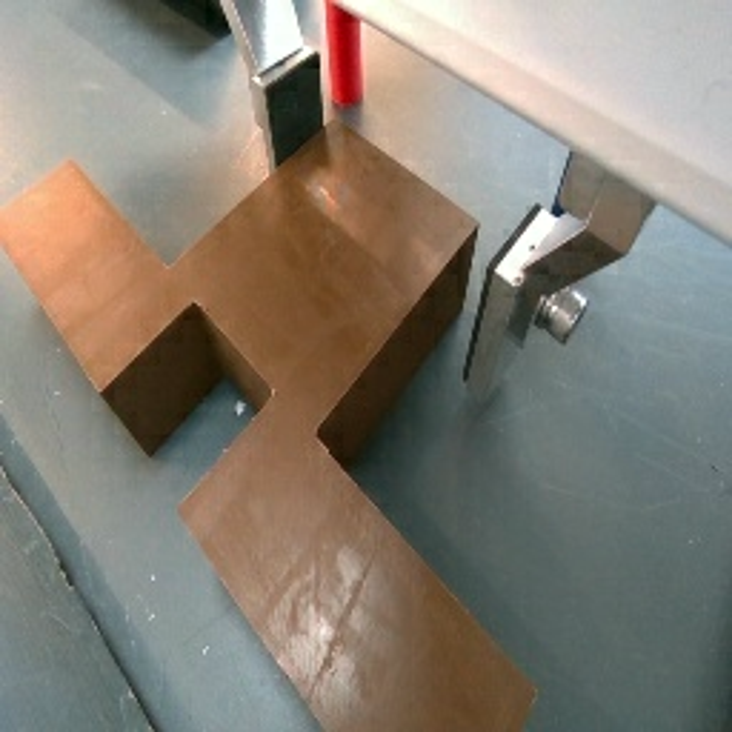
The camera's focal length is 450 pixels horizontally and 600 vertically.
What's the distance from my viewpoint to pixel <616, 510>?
About 12.6 cm

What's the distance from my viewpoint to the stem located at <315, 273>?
About 12.6 cm

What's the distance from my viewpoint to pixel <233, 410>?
About 14.4 cm

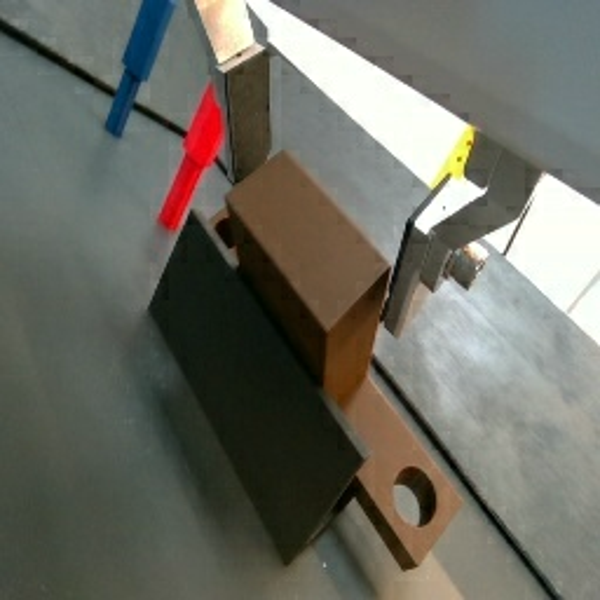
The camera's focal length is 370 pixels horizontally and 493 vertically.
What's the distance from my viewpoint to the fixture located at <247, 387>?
About 15.9 cm

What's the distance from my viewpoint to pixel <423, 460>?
About 16.9 cm

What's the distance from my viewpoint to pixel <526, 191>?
About 8.5 cm

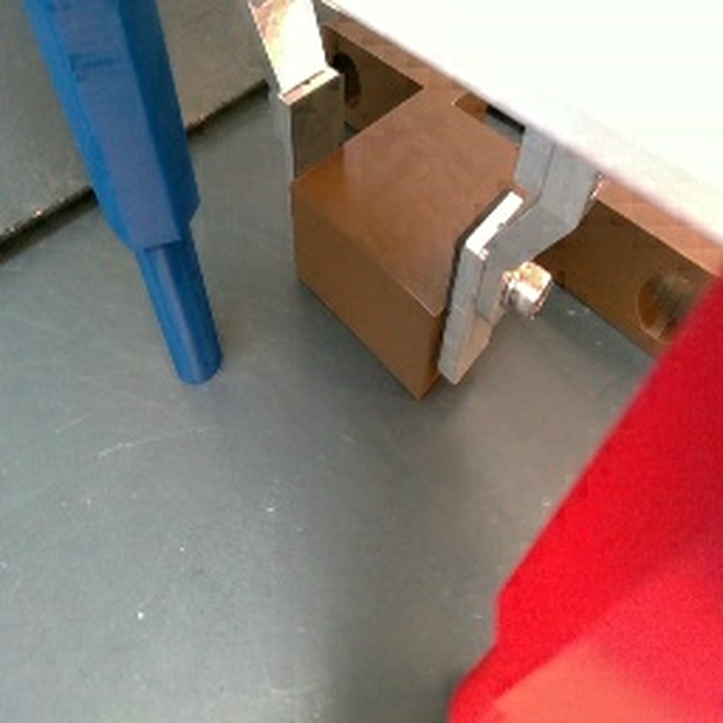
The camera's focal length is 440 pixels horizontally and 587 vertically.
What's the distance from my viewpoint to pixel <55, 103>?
About 16.9 cm

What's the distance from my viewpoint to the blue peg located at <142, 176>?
About 9.4 cm

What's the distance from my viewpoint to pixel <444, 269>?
About 14.4 cm

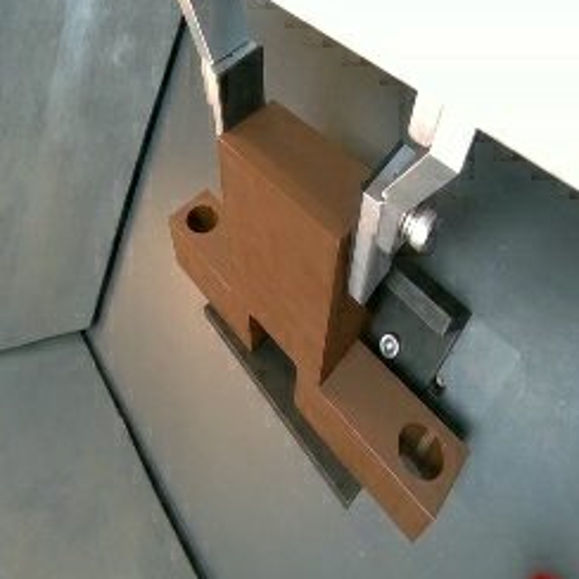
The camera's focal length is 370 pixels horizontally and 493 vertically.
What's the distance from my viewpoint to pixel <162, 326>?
About 31.1 cm

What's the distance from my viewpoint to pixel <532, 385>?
About 16.8 cm

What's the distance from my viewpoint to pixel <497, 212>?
About 17.6 cm

